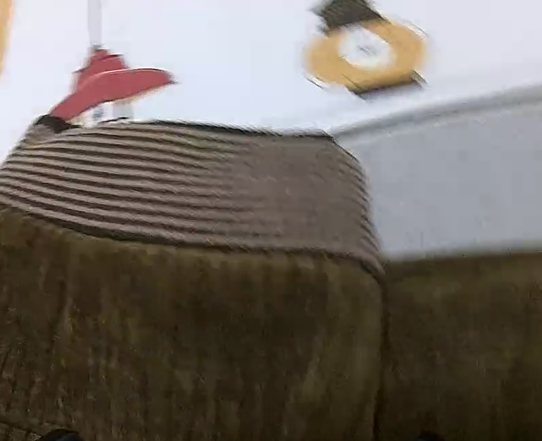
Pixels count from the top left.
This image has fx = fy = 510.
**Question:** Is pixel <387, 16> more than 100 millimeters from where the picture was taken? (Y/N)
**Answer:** Y

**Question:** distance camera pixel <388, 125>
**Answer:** By my estimate, pixel <388, 125> is 208 millimeters from the camera.

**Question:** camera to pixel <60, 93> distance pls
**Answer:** Relative to the camera, pixel <60, 93> sits at a depth of 253 millimeters.

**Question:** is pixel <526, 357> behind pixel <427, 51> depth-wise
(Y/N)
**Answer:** N

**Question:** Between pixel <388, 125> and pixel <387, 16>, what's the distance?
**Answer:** In the real scene, pixel <388, 125> and pixel <387, 16> are separated by 71 millimeters, point to point.

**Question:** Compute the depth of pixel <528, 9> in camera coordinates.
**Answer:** Pixel <528, 9> sits 231 millimeters from the camera.

